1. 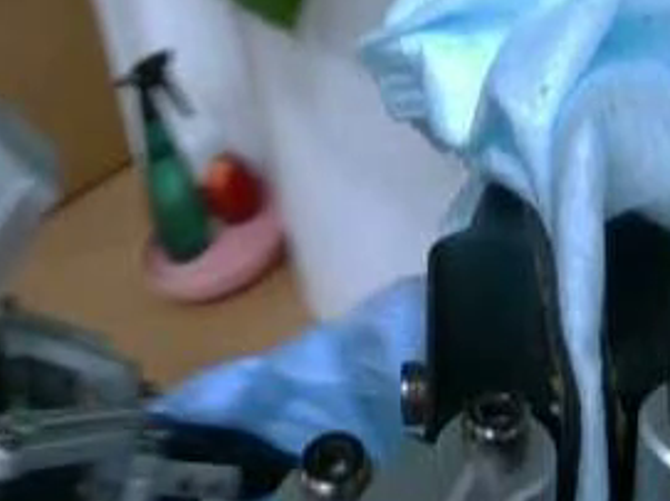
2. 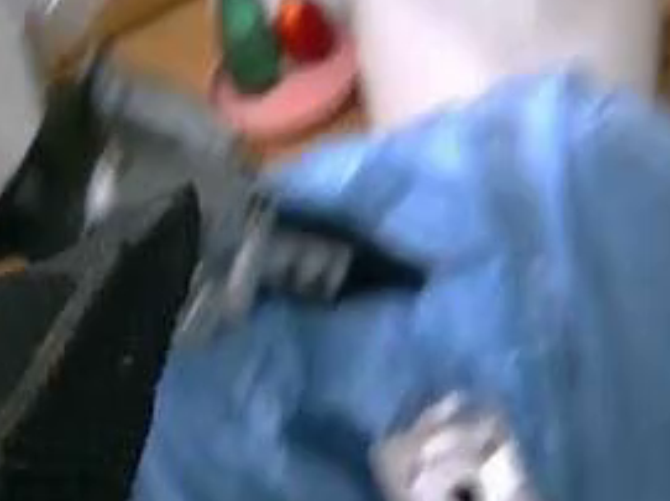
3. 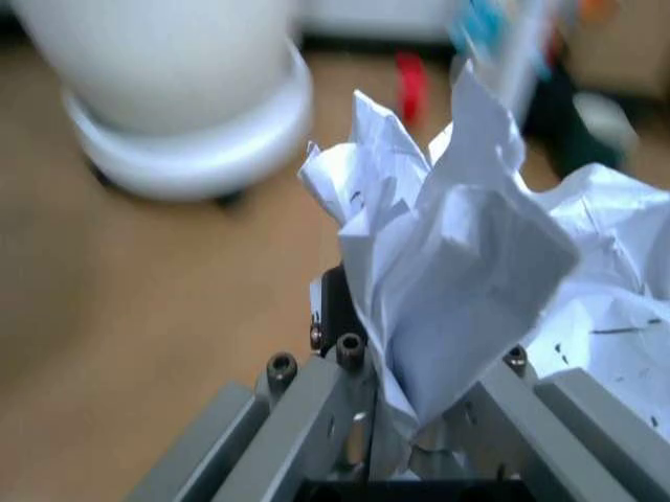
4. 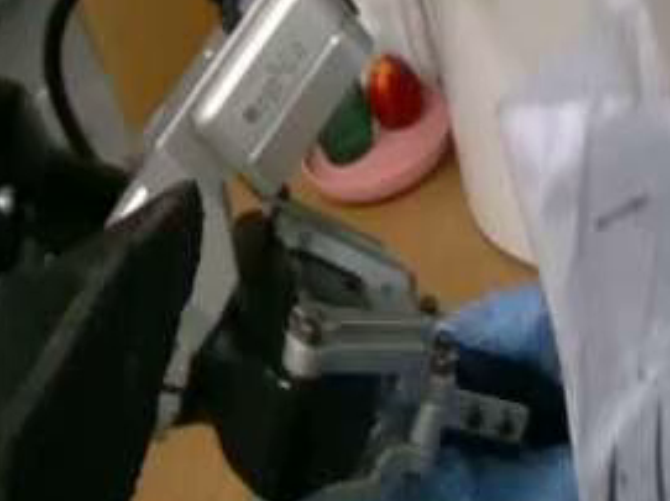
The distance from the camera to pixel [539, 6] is 67 centimetres.
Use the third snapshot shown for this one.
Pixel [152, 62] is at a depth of 38 centimetres.
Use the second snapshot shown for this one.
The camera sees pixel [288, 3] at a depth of 103 centimetres.
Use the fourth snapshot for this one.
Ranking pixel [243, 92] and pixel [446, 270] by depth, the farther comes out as pixel [446, 270].
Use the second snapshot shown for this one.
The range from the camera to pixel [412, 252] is 25 centimetres.
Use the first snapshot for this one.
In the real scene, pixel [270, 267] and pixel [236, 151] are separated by 14 centimetres, point to point.
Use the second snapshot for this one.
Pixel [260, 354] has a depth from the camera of 26 centimetres.
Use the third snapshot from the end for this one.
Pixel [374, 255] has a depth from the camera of 25 centimetres.
